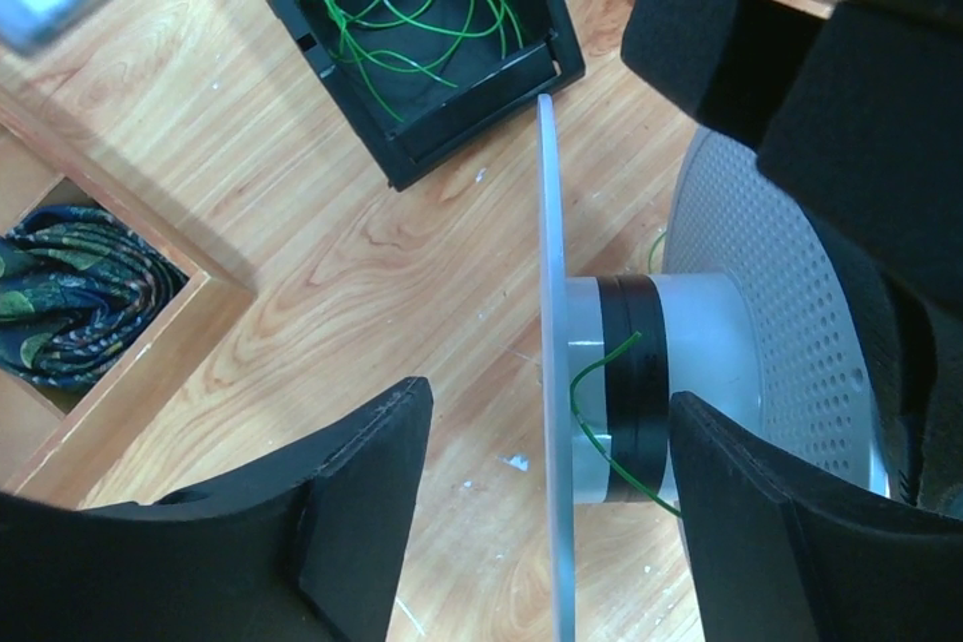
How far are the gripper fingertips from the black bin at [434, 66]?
25.7 cm, roughly.
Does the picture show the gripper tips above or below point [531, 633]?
In the picture, the gripper tips are above point [531, 633].
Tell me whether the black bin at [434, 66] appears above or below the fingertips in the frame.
The black bin at [434, 66] appears above the fingertips in the frame.
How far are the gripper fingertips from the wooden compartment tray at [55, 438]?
24.7 cm, roughly.
